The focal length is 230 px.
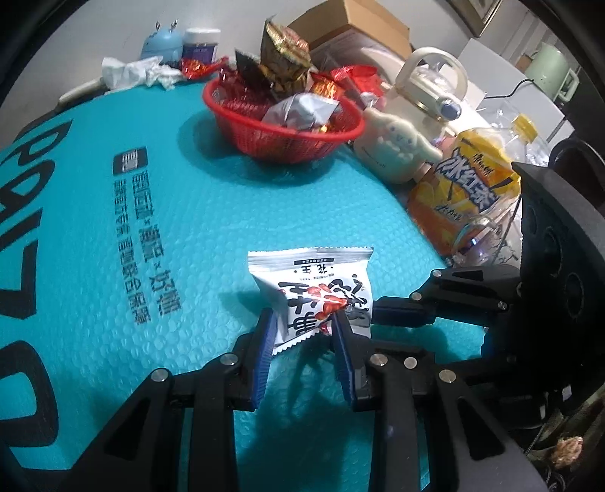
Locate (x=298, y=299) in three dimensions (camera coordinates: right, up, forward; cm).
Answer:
(-0.1, -2.2, 11.9)

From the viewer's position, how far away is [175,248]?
14.8 centimetres

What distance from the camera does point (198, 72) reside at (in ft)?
0.886

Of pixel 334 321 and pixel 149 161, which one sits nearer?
pixel 334 321

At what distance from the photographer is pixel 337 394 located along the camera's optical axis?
132mm

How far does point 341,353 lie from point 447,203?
214 millimetres

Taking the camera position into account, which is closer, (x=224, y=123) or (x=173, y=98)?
(x=224, y=123)

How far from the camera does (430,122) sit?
0.649 feet

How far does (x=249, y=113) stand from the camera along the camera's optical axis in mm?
184

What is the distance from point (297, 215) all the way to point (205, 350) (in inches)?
5.15

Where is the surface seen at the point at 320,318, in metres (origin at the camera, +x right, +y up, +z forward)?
(0.011, -0.034, 0.122)

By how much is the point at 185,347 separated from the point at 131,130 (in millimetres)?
255

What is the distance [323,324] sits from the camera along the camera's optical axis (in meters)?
0.123

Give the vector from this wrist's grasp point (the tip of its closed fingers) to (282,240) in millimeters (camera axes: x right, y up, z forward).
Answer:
(-14, 47, 51)

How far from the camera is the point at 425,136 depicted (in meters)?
0.208

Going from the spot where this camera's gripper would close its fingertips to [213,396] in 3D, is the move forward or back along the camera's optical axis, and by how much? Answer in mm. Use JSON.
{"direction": "back", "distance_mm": 72}

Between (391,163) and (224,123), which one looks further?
(391,163)

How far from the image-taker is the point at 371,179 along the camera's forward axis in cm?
25.9

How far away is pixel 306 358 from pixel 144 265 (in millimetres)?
126

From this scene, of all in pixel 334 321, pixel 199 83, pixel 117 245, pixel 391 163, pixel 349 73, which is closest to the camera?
pixel 334 321

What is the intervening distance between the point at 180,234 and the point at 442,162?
10.39 inches

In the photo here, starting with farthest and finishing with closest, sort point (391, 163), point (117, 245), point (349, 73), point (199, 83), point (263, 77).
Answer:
point (349, 73), point (199, 83), point (391, 163), point (263, 77), point (117, 245)

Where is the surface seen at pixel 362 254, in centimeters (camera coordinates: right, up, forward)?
(3.9, 0.1, 14.4)

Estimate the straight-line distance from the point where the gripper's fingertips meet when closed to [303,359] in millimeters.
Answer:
33

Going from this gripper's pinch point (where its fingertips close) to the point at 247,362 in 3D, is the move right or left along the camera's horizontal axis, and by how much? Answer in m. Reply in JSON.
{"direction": "left", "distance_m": 0.019}

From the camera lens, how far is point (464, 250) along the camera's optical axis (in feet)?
0.709

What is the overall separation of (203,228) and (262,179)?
0.079m
